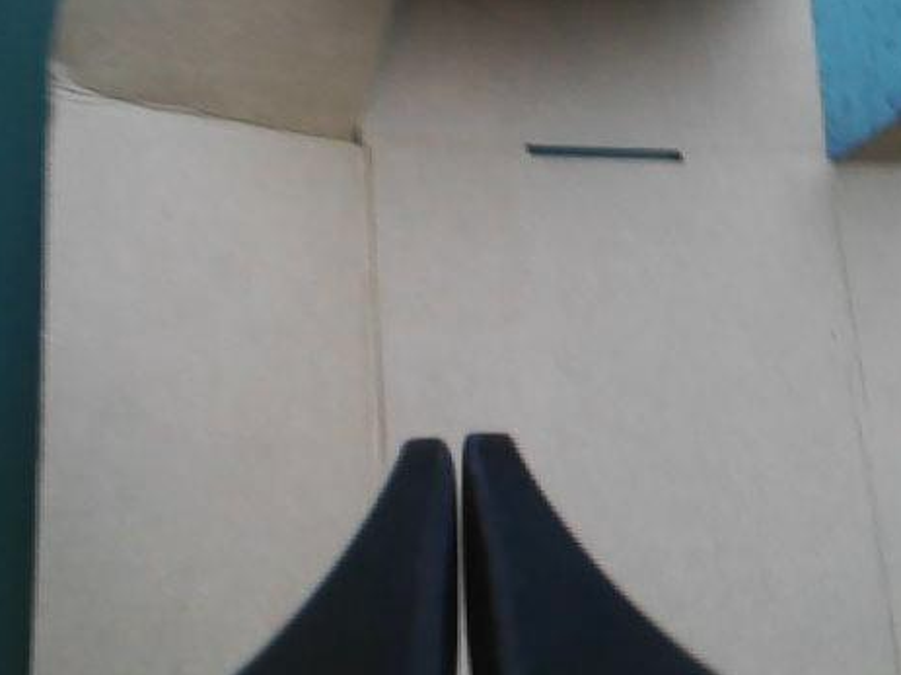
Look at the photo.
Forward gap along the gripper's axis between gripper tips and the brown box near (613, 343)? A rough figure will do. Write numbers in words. twenty-three centimetres
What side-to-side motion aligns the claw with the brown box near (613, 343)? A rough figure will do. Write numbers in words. six centimetres to the right
